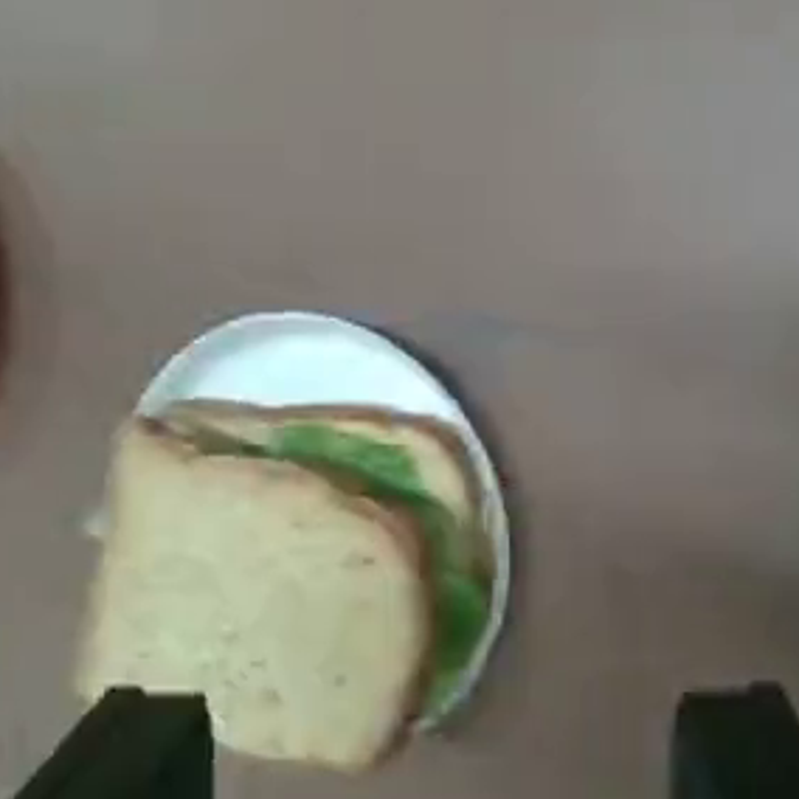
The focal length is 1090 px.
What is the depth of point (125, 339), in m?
0.496
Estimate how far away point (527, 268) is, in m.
0.421
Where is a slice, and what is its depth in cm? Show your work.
Location: (263, 592)
Opposite edges: (222, 739), (298, 468)
Size in pixels = sqrt((298 - 222)^2 + (739 - 468)^2) = 281 px
Physical size ≈ 10.5 cm
Depth = focal length * physical size / size in pixels = 1090 * 10.5 / 281 = 40.7 cm
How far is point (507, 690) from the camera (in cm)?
44.0
